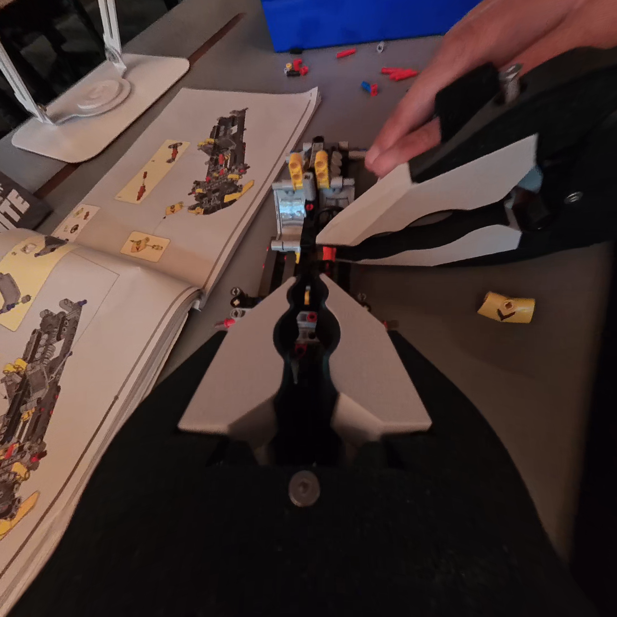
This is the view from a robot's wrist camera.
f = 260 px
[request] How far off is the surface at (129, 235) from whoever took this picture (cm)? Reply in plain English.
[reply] Relative to the camera, the surface at (129, 235) sits at a depth of 24 cm.
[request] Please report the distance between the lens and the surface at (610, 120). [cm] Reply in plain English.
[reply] Along the camera's viewing axis, the surface at (610, 120) is 8 cm out.
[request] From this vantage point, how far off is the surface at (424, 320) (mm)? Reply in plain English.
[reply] The distance from the camera to the surface at (424, 320) is 171 mm.
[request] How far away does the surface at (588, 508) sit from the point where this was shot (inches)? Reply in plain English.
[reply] Seen from the camera, the surface at (588, 508) lies at a depth of 5 in.
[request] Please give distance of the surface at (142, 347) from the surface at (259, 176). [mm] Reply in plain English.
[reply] The straight-line distance between the surface at (142, 347) and the surface at (259, 176) is 181 mm.
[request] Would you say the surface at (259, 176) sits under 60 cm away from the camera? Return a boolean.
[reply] true
